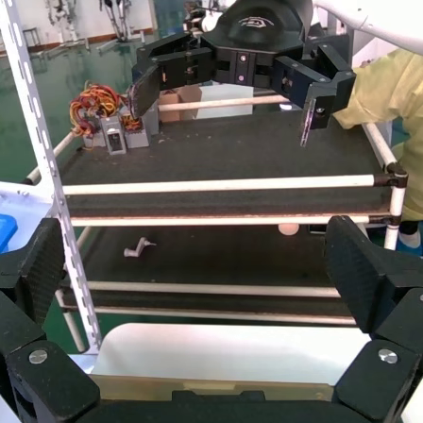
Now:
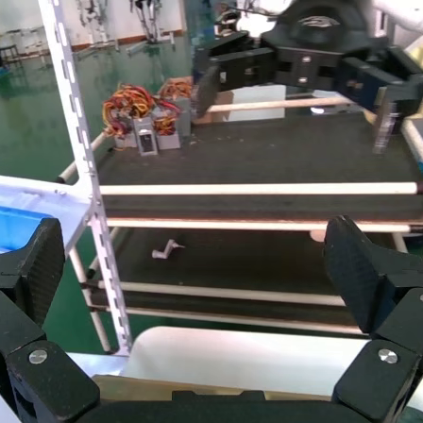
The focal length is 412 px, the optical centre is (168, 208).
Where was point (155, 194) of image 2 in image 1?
[123, 192]
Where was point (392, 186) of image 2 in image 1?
[351, 179]
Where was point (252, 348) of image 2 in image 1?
[219, 341]
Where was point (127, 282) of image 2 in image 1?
[100, 282]
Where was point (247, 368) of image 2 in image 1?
[214, 360]
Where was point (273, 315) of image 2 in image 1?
[243, 308]
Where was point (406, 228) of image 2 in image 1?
[366, 218]
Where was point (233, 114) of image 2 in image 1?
[201, 112]
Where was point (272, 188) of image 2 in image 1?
[238, 183]
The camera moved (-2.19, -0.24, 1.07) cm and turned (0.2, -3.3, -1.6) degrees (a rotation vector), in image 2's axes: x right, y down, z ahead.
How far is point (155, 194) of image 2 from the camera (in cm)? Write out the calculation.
Match in image 1: (123, 192)
Lens distortion: small
Without the rotation = (123, 192) rotated by (-0.2, 3.3, 1.6) degrees = (147, 193)
Shift in x = 147 - 155 = -8 px, too small to triangulate
Depth by eye: about 118.1 cm
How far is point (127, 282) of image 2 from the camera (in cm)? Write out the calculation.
Match in image 1: (100, 282)
Lens distortion: small
Without the rotation = (100, 282) rotated by (-0.2, 3.3, 1.6) degrees = (122, 281)
Shift in x = 122 - 127 = -5 px, too small to triangulate
Depth by eye: about 139.5 cm
